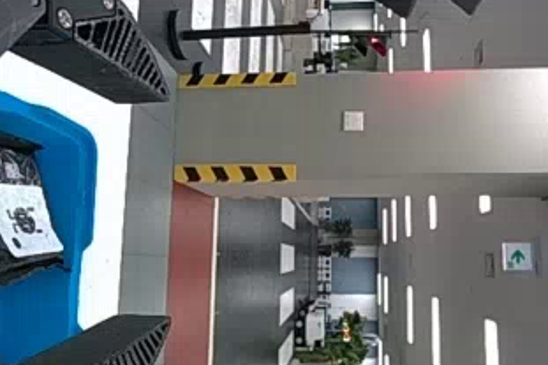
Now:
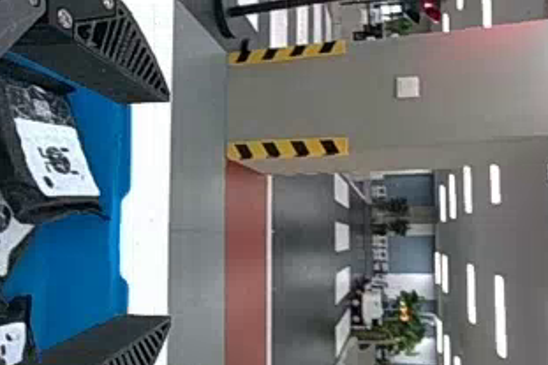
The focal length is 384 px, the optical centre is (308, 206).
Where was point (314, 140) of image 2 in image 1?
[263, 166]
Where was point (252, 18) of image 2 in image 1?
[206, 43]
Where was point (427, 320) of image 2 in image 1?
[369, 340]
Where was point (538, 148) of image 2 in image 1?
[467, 183]
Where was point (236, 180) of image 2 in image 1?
[183, 203]
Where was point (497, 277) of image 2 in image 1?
[434, 299]
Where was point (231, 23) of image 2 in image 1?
[184, 46]
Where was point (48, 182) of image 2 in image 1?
[16, 243]
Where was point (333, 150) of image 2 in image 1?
[281, 177]
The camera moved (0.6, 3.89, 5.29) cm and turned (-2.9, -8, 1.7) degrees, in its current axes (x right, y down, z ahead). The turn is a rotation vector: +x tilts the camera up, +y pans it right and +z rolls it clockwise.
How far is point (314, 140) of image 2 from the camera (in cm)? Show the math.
Same point in image 1: (263, 166)
Lens distortion: small
With the camera's turn undone = (263, 166) rotated by (2.9, 8, -1.7) degrees = (315, 147)
Disparity in y = 147 - 140 = 7 px, too small to triangulate
Depth by eye ≈ 235.1 cm
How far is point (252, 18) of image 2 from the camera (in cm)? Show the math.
Same point in image 1: (206, 43)
Lens distortion: small
With the camera's turn undone = (206, 43) rotated by (2.9, 8, -1.7) degrees = (255, 27)
Disparity in y = 27 - 18 = 9 px, too small to triangulate
Depth by eye ≈ 302.2 cm
